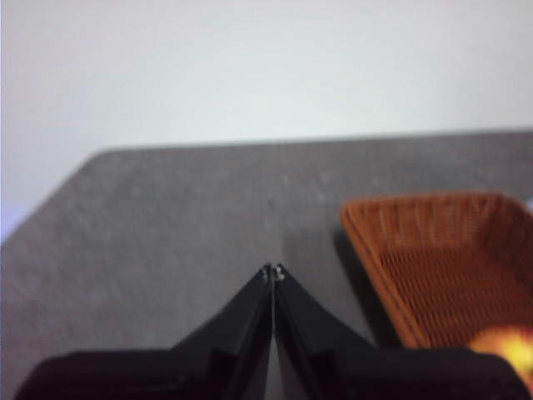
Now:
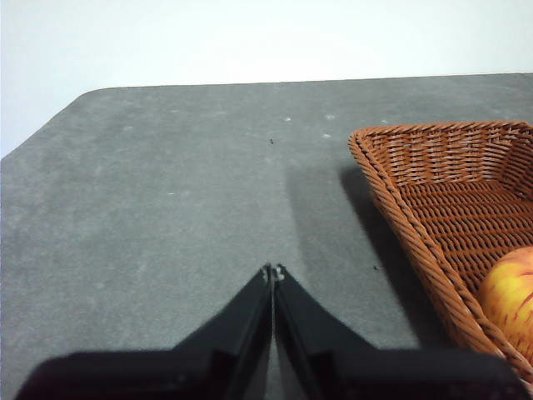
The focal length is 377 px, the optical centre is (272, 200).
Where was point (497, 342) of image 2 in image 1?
out of view
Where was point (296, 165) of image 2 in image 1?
[293, 228]
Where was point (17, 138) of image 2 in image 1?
[29, 195]
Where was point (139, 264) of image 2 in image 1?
[145, 334]
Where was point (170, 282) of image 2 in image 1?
hidden
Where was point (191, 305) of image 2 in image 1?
hidden
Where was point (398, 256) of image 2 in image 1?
[387, 324]
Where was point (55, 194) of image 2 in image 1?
[67, 261]
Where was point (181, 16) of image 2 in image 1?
[187, 84]
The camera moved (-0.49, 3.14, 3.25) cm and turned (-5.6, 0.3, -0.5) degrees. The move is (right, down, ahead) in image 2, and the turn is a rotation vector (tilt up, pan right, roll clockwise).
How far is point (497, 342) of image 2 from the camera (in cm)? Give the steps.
In image 1: out of view, so can't triangulate
Depth by eye ≈ 17.1 cm
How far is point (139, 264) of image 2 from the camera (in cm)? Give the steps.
In image 1: (145, 334)
Lens distortion: small
With the camera's turn undone = (145, 334) rotated by (5.6, -0.3, 0.5) degrees = (146, 293)
Parallax in y = 293 - 264 = 29 px
Pixels from centre = 293 - 200 = 93 px
Depth = (focal length * move down - pixels from centre * move ahead) / parallax = (377 * 3.14 - 93 * 3.25) / 29 = (1183.78 - 302.25) / 29 = 881.53 / 29 = 30.4 cm
